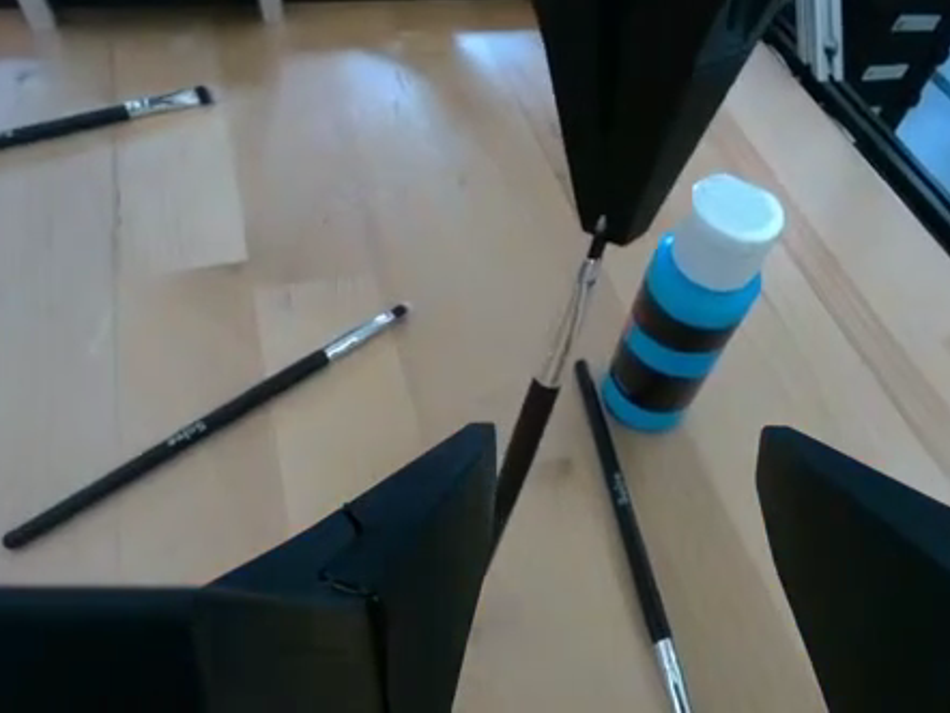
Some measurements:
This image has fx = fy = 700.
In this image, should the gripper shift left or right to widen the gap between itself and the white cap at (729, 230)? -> left
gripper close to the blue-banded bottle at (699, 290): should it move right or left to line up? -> right
